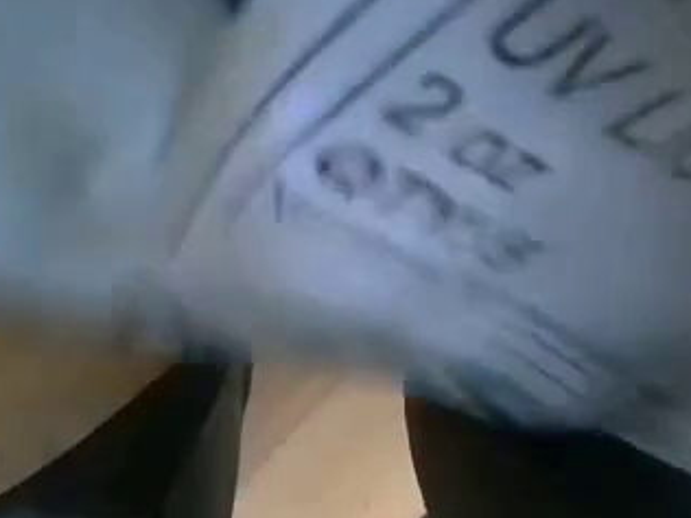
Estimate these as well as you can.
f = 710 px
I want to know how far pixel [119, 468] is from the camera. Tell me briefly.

The depth is 6.3 centimetres.

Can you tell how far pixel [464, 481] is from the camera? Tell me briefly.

The depth is 8.3 centimetres.

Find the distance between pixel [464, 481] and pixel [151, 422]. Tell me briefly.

3.6 centimetres or so.

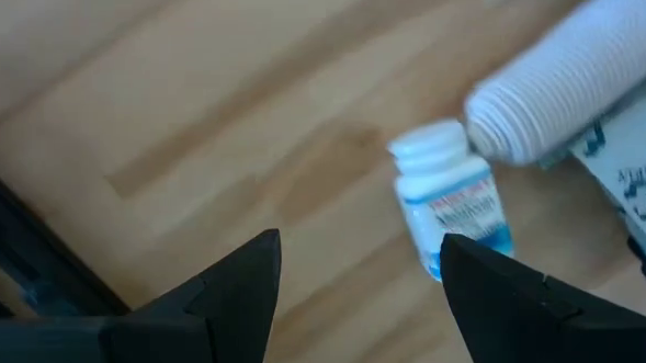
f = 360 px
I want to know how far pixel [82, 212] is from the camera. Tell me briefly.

The depth is 21.7 centimetres.

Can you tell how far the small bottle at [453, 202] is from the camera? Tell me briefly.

The depth is 19.4 centimetres.

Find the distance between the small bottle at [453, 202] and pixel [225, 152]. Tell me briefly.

13.6 centimetres or so.

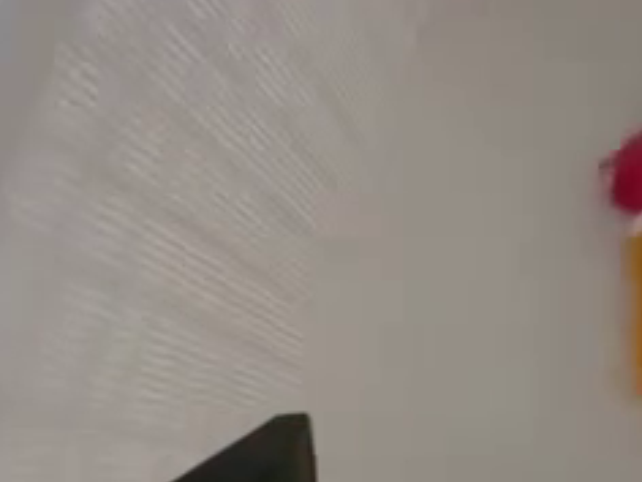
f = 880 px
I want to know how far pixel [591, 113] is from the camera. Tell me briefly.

The depth is 42.4 centimetres.

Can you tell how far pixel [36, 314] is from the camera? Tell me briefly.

The depth is 24.2 centimetres.

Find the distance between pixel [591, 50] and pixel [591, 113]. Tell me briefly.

3.3 centimetres or so.

